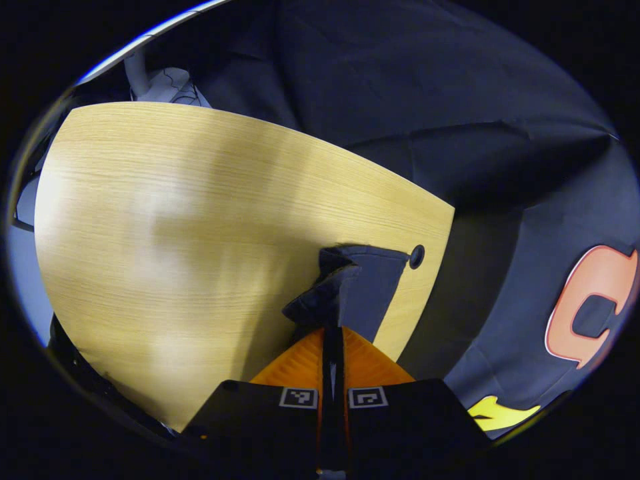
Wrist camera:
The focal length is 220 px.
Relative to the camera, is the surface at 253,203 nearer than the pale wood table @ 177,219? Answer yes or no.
no
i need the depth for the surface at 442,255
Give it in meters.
0.50 meters
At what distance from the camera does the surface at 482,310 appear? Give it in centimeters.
39 centimeters
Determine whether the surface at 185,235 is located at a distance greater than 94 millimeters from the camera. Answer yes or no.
yes
